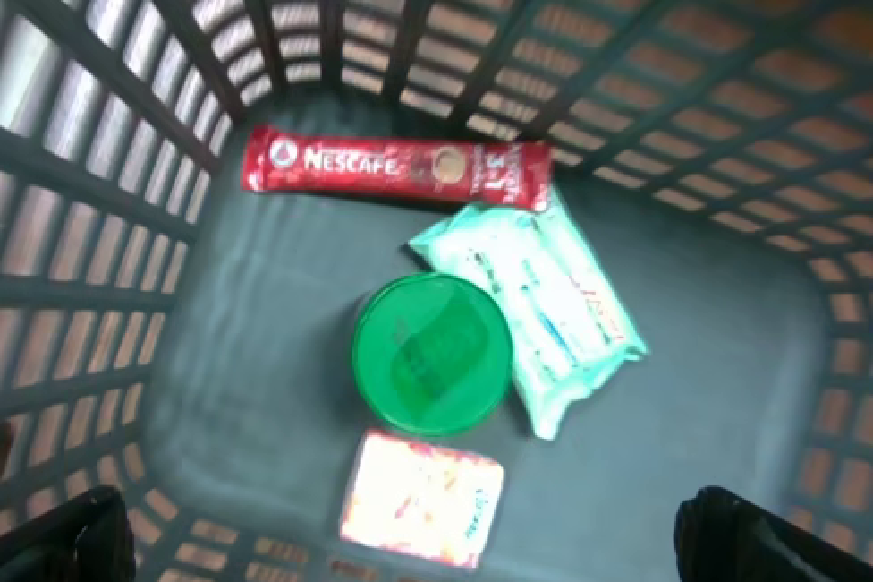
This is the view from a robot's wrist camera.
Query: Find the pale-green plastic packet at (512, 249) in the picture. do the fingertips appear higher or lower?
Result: The fingertips are lower in the picture.
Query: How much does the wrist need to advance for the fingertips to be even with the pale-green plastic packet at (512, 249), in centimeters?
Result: Roughly 20.6 cm ahead of the tips.
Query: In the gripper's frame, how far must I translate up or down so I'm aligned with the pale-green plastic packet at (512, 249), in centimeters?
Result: Shift 2.8 cm down.
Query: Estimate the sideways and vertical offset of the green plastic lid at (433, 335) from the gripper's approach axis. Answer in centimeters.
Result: You'd move 0.9 cm right and 3.7 cm down.
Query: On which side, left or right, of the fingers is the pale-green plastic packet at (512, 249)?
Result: Right!
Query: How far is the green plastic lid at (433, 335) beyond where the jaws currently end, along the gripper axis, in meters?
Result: Something like 0.131 m.
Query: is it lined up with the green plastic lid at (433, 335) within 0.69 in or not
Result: Nope.
